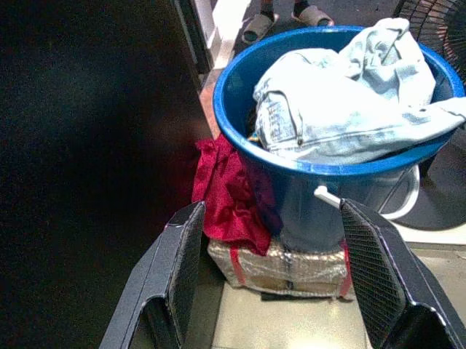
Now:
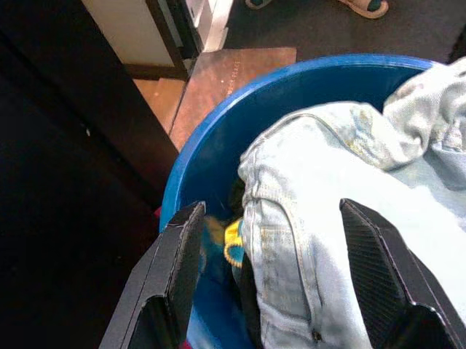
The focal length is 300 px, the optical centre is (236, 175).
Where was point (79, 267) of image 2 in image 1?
[154, 147]
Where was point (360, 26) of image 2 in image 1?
hidden
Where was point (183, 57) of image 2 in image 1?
[198, 72]
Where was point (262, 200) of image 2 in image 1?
[269, 93]
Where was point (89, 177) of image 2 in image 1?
[161, 96]
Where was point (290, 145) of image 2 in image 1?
[285, 67]
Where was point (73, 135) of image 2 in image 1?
[155, 68]
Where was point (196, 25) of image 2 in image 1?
[209, 47]
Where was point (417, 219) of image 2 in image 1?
[351, 88]
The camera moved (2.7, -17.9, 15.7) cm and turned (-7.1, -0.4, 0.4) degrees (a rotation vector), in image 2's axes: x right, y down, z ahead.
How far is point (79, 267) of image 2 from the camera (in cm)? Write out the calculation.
Match in image 1: (154, 147)
Lens distortion: small
With the camera's turn undone = (154, 147) rotated by (7.1, 0.4, -0.4) degrees = (154, 110)
Shift in y = 110 - 267 = -157 px
Pixels from centre = 110 - 175 = -65 px
Depth = (focal length · move down - pixels from centre · move ahead) / shift = (300 · (-17.9) - (-65) · 15.7) / (-157) = (-5370 - (-1020.5)) / (-157) = -4349.5 / (-157) = 27.7 cm
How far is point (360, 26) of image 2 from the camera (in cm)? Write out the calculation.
Match in image 1: hidden, so can't triangulate
Depth by eye ≈ 101.4 cm
